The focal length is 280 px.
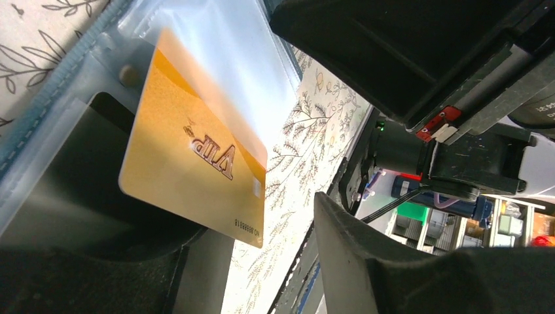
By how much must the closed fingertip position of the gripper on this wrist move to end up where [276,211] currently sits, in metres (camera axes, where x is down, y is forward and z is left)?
(0.018, 0.051, 0.000)

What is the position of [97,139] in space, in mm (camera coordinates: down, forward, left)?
(-6, 85, 55)

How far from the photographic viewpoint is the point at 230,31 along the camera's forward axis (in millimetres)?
113

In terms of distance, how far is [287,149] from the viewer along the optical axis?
194 mm

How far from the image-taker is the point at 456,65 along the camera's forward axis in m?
0.112

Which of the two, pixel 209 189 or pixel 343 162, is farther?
pixel 343 162

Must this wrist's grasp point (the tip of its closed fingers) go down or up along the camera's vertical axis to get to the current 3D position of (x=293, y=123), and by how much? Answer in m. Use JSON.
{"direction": "up", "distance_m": 0.043}

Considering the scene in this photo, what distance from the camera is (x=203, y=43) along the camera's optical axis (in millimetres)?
102

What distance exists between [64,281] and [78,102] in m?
0.061

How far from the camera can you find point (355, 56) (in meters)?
0.131

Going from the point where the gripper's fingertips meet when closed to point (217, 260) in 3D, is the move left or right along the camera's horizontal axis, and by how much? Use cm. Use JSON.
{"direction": "left", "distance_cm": 2.0}

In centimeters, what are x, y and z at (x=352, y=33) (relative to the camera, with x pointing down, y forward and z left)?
(-5.6, 12.5, -3.3)

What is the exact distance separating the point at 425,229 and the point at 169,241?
345.2 centimetres

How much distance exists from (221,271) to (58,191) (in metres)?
0.062

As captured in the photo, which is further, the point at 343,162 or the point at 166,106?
the point at 343,162

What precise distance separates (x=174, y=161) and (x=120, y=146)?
2.2 cm

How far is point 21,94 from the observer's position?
0.070 m

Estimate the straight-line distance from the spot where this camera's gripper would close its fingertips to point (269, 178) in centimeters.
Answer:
3.4

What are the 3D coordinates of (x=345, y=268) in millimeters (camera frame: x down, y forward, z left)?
(30, 78, -19)

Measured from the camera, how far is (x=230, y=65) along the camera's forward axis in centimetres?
11.7

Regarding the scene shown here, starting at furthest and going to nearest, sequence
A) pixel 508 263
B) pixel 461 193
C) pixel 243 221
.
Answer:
pixel 461 193
pixel 243 221
pixel 508 263

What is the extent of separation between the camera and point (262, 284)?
0.206 meters

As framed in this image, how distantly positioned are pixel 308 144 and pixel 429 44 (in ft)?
0.378

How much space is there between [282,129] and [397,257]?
0.129m

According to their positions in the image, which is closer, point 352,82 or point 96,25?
point 96,25

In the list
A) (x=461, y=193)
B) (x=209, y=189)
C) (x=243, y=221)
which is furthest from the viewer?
(x=461, y=193)

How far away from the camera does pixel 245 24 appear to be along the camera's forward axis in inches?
4.65
